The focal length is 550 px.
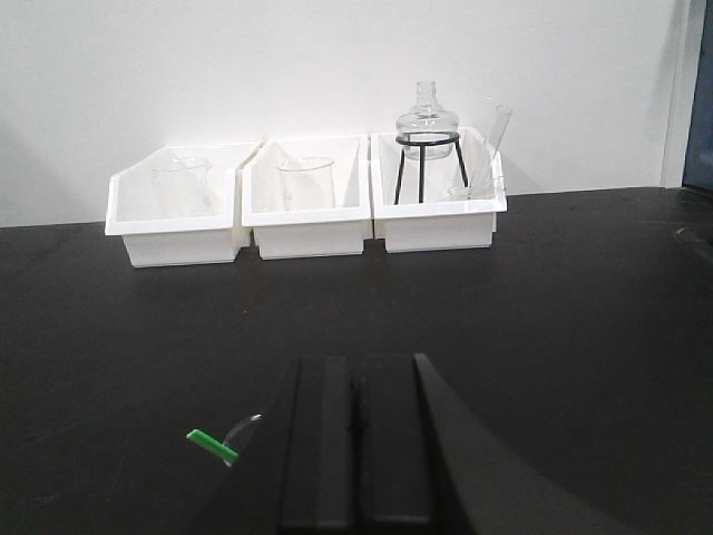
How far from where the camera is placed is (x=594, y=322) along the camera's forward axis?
492 mm

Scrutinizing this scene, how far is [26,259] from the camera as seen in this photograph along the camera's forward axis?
0.748m

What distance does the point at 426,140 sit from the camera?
2.172 feet

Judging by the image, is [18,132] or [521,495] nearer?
[521,495]

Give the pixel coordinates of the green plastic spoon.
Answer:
[212,445]

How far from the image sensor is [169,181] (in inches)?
30.14

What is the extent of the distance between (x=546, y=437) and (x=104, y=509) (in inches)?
10.95

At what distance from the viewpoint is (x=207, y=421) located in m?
0.400

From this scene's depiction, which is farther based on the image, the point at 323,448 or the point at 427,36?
the point at 427,36

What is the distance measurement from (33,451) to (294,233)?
1.161 feet

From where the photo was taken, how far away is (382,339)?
1.602ft

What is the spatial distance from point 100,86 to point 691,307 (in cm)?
80.0

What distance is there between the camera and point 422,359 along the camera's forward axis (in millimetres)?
112

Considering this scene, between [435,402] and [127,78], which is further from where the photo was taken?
[127,78]

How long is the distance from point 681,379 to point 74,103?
0.837 meters

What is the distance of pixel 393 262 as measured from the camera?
648mm

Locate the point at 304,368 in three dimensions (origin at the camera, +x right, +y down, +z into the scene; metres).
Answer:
(-0.010, 0.024, 0.108)

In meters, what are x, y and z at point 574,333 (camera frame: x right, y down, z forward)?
(0.188, 0.073, 0.476)
